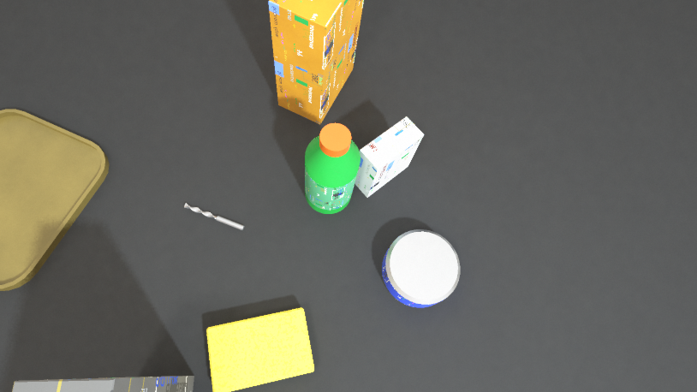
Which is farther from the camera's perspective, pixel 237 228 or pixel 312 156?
pixel 237 228

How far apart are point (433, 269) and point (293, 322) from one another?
16.2 centimetres

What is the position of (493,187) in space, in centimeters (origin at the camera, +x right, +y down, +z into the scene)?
(18.8, -1.0, 57.5)

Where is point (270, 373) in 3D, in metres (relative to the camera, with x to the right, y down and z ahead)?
(-0.078, 0.178, 0.446)

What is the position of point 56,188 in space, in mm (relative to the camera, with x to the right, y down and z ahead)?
(-335, -8, 519)

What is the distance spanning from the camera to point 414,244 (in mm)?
500

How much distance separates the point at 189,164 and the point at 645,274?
1.904 feet

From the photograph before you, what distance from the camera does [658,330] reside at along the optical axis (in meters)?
0.525

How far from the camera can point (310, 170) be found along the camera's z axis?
1.484ft

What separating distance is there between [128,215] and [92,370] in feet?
0.547

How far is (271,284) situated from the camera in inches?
19.83

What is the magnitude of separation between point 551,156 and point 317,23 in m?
0.369

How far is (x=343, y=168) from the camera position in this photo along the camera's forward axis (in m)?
0.443

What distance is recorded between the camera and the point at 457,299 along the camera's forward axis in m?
0.517

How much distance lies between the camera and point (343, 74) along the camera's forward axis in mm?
580

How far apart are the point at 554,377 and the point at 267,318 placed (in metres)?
0.325

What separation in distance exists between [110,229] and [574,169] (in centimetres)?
58.5

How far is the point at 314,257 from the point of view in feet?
1.705

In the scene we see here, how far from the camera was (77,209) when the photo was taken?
50.6 centimetres
